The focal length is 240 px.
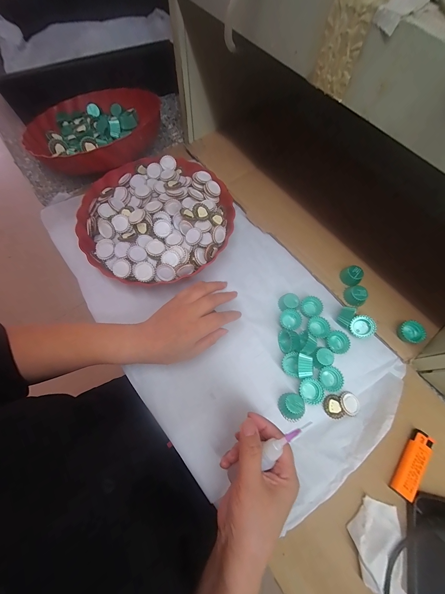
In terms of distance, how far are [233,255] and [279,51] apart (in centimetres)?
24.0

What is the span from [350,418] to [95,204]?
0.49 meters

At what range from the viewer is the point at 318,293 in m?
0.38

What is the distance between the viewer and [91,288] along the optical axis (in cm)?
38.6

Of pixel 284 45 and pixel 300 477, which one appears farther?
pixel 300 477

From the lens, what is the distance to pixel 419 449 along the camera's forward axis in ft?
0.97

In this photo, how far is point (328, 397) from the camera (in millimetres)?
320

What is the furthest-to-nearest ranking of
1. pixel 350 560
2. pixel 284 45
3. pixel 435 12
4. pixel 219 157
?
pixel 219 157 → pixel 350 560 → pixel 284 45 → pixel 435 12

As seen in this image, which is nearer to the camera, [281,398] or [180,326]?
[180,326]

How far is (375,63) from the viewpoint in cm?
18.9

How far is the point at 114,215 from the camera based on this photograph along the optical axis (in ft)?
1.23

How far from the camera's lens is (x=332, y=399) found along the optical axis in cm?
31.7

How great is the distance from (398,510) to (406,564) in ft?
0.16

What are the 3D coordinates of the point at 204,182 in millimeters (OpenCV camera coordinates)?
(-30, -196, 406)

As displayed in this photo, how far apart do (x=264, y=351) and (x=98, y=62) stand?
648 millimetres

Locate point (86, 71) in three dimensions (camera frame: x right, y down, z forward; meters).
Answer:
(-0.272, -0.451, 0.474)

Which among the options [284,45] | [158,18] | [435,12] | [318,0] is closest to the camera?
[435,12]

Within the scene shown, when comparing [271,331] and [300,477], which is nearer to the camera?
[300,477]

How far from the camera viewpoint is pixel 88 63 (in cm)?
47.2

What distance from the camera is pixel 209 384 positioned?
0.33 metres

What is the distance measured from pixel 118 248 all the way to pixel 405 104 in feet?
1.17

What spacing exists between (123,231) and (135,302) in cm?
11.2

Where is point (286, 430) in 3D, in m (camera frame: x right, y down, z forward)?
(0.081, 0.170, 0.304)
